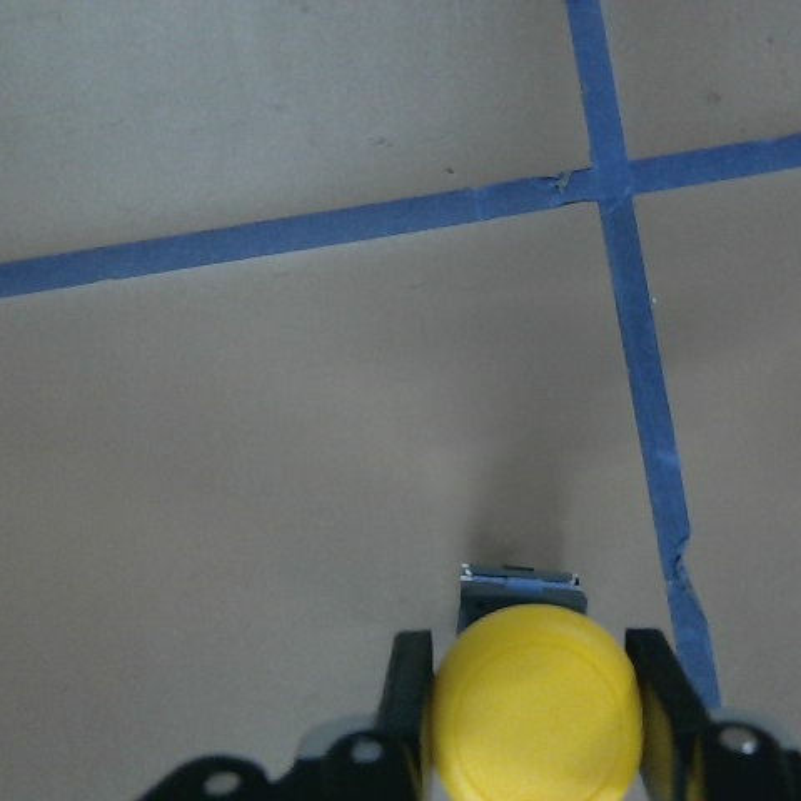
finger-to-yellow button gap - 1.5 cm.
